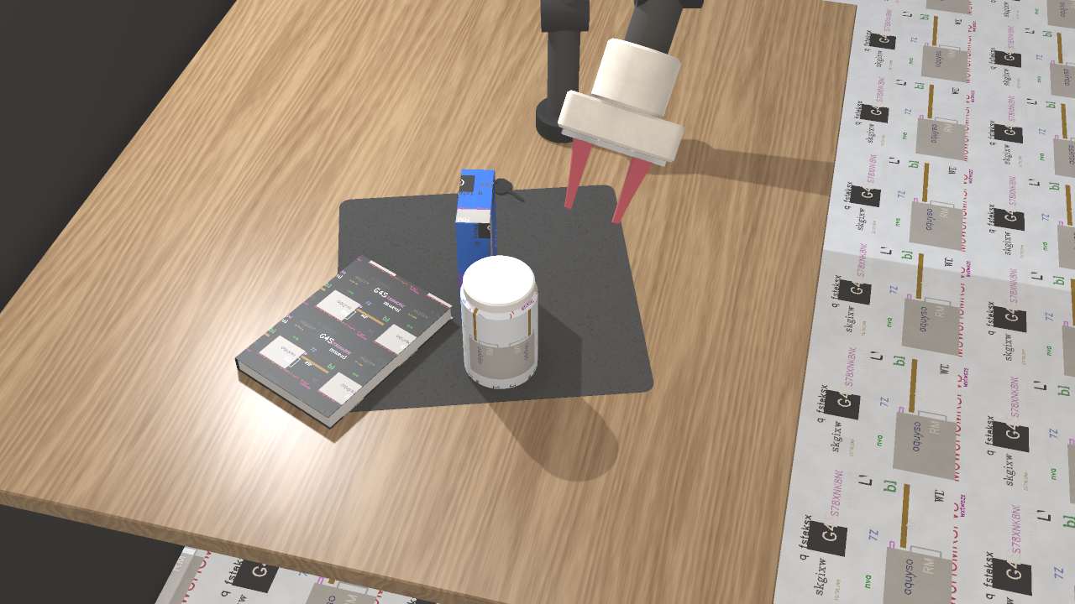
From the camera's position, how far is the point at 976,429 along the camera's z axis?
2.489 m

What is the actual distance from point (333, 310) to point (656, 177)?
496 mm

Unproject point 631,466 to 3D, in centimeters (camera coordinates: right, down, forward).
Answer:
(10.5, 18.2, 141.7)

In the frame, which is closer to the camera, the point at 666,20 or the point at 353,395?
the point at 666,20

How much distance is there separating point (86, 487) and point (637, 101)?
0.732 meters

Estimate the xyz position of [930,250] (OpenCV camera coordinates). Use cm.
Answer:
(87.3, -11.5, 284.2)

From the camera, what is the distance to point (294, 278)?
1.622 metres

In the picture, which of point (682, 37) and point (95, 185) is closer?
point (95, 185)

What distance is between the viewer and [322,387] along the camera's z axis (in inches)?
57.70

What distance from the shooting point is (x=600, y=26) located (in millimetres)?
2018

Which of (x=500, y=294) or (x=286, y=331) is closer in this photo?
(x=500, y=294)

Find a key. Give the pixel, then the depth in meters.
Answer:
(506, 188), 1.739 meters

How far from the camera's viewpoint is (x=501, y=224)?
1.693m

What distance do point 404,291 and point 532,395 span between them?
0.217 meters

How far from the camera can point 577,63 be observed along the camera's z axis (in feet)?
5.717

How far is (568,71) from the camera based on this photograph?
1.742m

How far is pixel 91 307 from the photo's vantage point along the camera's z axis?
158.5 cm

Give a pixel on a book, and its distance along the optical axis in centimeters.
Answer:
(344, 341), 151.7 centimeters

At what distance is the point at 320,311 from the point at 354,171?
0.955ft
